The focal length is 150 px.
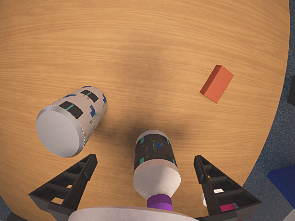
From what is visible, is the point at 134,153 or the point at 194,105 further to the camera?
the point at 134,153

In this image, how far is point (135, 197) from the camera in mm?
345

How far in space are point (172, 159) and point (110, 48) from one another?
200 millimetres

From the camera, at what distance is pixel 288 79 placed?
95.6 cm

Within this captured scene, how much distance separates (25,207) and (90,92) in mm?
667

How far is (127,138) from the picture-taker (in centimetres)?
28.3

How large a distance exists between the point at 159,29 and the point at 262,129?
1.062ft

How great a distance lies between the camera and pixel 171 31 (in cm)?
22.0

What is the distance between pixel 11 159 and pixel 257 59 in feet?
2.271

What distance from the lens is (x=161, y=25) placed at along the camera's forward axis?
0.216 metres

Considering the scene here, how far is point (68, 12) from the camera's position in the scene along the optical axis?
20.1 cm

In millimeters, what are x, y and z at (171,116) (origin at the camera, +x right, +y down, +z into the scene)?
(44, 11, 270)

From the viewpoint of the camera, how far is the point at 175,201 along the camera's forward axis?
0.356 metres

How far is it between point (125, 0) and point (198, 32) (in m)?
0.135

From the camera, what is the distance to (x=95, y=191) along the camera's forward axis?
0.337m

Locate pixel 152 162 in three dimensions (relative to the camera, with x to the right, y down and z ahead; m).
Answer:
(0.006, 0.069, 0.188)

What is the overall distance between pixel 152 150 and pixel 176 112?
0.290ft

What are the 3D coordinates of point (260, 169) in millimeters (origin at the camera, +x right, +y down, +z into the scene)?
(1294, 694, 1300)

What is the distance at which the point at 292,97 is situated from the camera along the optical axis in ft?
3.135
